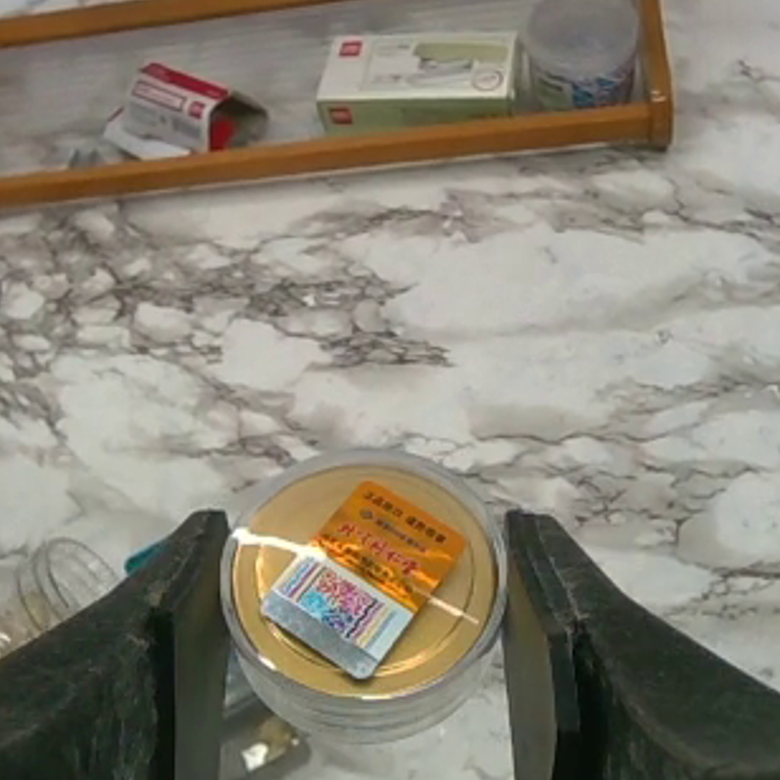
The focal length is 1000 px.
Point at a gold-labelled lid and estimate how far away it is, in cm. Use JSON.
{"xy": [287, 520], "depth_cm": 14.0}
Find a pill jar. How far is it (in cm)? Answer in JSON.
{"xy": [431, 669], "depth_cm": 12.8}
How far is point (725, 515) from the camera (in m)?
0.422
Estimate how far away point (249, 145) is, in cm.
60.4
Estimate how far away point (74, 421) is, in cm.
51.4
